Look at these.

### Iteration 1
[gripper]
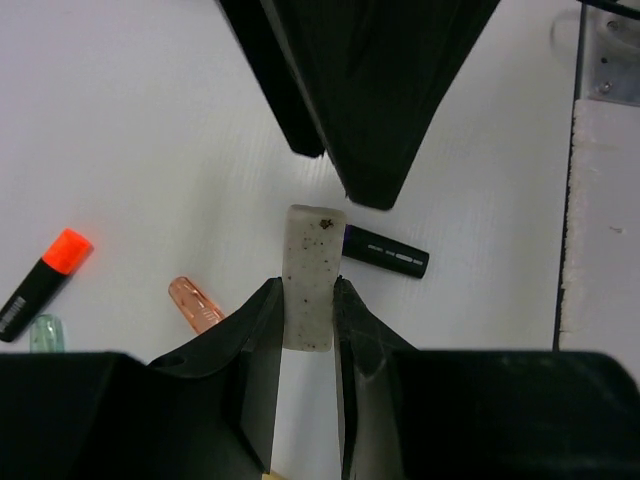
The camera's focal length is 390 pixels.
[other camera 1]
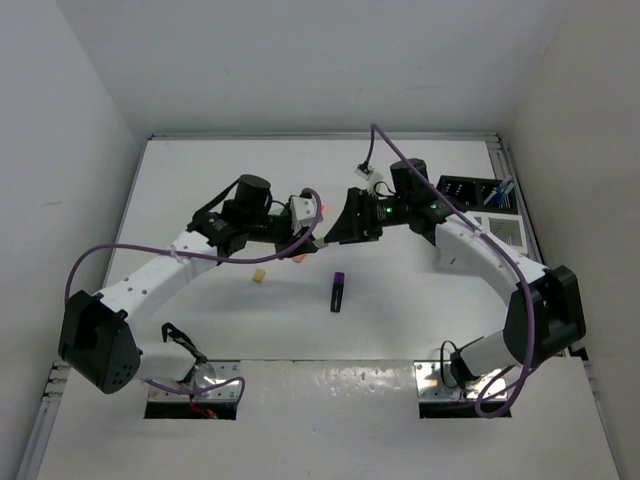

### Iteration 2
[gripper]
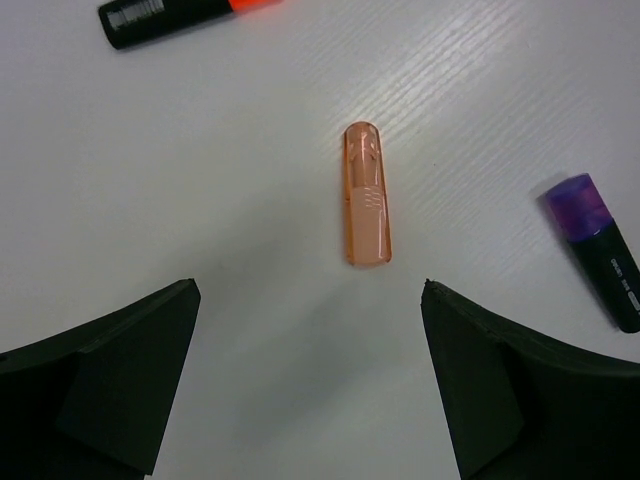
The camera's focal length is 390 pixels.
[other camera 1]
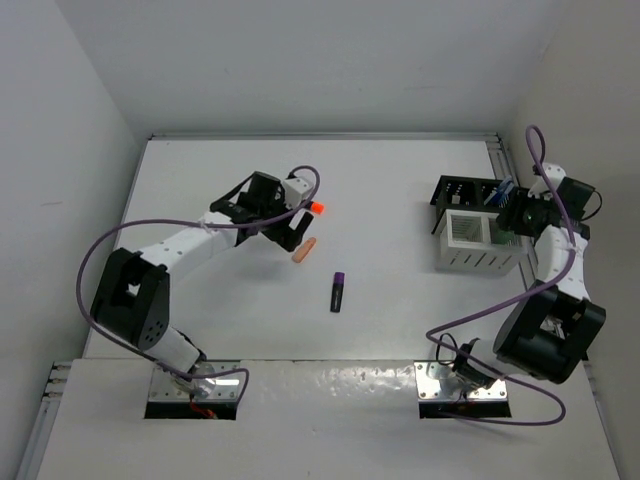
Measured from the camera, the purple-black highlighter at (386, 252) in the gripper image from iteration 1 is 33.2cm away.
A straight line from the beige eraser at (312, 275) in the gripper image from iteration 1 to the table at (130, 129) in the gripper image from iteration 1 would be 31.6cm long.
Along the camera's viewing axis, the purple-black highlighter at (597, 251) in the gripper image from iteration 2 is 22.8cm out.
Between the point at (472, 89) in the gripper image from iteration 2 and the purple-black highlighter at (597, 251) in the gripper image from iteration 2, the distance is 12.0cm.
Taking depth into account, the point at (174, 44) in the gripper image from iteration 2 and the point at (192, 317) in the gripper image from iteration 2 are 16.8cm apart.
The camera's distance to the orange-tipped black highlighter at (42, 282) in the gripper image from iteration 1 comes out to 32.9cm.
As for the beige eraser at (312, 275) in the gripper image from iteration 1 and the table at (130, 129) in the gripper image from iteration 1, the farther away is the table.
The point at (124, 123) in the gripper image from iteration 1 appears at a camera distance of 37.0cm.
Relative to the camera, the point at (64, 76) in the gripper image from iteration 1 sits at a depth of 38.1cm.
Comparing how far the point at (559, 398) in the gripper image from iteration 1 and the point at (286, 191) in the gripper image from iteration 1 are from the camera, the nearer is the point at (559, 398) in the gripper image from iteration 1.
